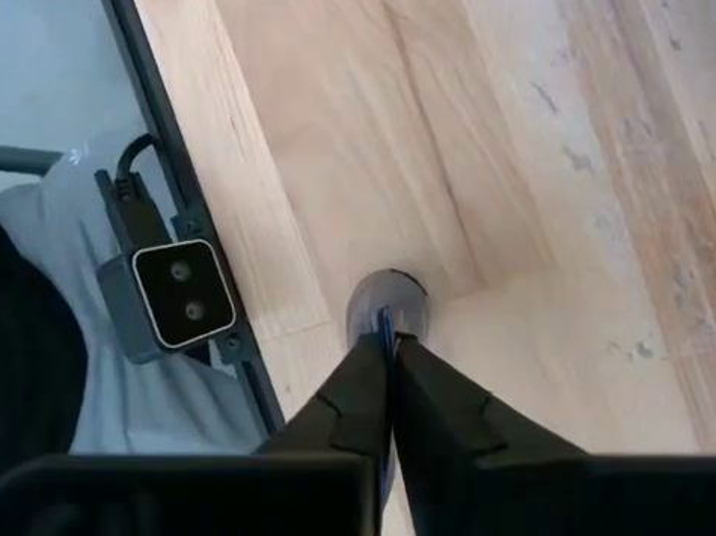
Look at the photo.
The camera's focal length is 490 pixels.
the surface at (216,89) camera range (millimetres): 219
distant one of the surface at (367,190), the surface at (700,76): surface at (367,190)
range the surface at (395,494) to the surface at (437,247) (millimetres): 112
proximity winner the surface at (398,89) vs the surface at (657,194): surface at (657,194)
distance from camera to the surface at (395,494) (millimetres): 216
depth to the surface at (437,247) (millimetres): 188
